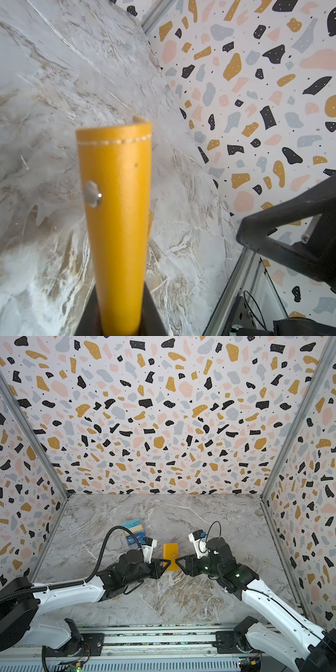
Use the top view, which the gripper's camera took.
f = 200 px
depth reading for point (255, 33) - 60 cm
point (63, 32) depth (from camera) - 33 cm
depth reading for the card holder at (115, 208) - 5 cm
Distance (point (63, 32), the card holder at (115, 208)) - 40 cm
